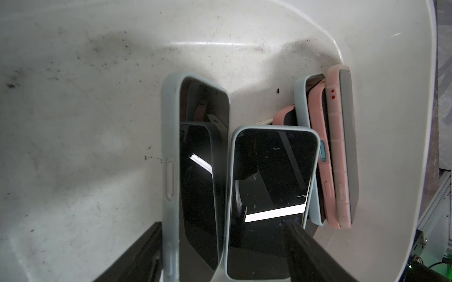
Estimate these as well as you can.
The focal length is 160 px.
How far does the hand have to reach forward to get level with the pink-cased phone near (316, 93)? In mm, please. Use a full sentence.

In the pointing direction, the distance still to close between the jaws and the pink-cased phone near (316, 93) is 80 mm.

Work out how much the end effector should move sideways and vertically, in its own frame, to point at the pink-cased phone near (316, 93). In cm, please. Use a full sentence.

To center the pink-cased phone near (316, 93) on the tool axis, the gripper moves 8.0 cm to the right and 6.0 cm up.

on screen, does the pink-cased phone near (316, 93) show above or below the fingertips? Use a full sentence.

The pink-cased phone near (316, 93) appears above the fingertips in the picture.

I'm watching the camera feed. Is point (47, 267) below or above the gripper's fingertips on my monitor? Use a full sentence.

In the 2D image, point (47, 267) is below the gripper's fingertips.

